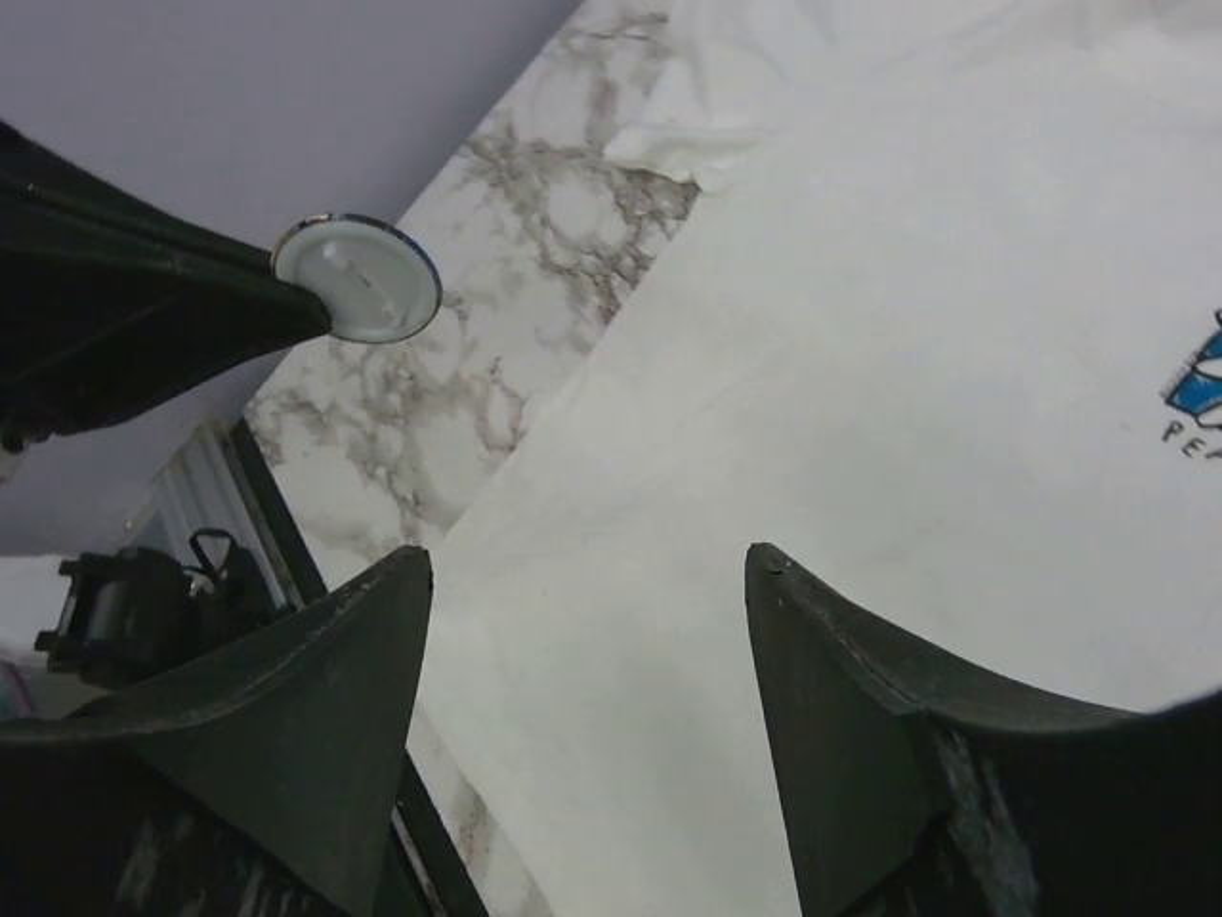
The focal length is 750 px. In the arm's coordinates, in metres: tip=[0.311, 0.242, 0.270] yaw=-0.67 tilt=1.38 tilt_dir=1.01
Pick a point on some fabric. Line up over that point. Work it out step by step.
Fabric: at (919, 358)
Going straight down, the gripper lands at: (868, 723)
Offset right in the image ~ 0.057 m
Offset up in the image ~ 0.182 m
Image right, in the arm's axes = (cos(yaw), sin(yaw)) = (cos(-0.67), sin(-0.67)) = (0.784, -0.621)
Image up, in the arm's axes = (-sin(yaw), cos(yaw)) = (0.621, 0.784)
Move = offset right * image right + offset up * image up = 0.057 * (0.784, -0.621) + 0.182 * (0.621, 0.784) = (0.158, 0.107) m
Goal = tip + move = (0.311, 0.242) + (0.158, 0.107) = (0.469, 0.349) m
Length of the move = sqrt(0.158**2 + 0.107**2) = 0.191 m
Lined up before moving (within 0.02 m)? 0.191 >= 0.02, so no
